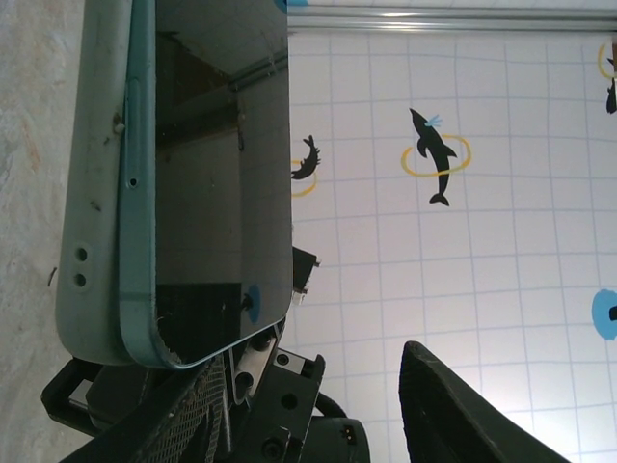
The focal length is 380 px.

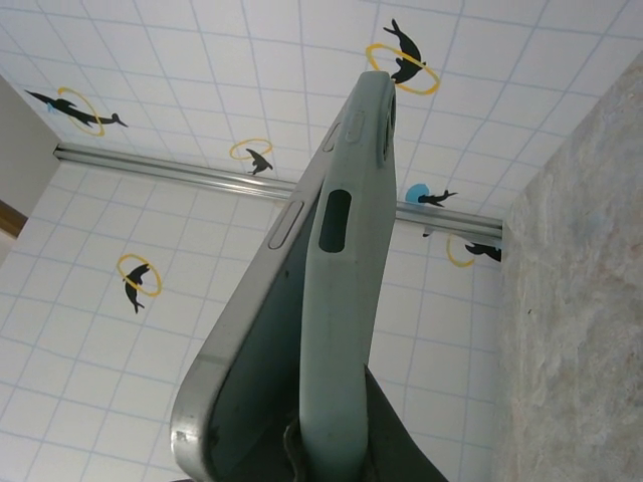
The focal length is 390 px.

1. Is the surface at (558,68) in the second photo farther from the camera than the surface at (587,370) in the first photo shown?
No.
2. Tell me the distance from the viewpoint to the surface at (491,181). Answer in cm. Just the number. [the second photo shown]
67.2
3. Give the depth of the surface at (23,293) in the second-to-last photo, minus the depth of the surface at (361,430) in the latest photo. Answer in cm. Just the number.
30.6
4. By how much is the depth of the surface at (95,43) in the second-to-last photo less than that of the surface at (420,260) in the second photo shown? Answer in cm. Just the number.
69.8
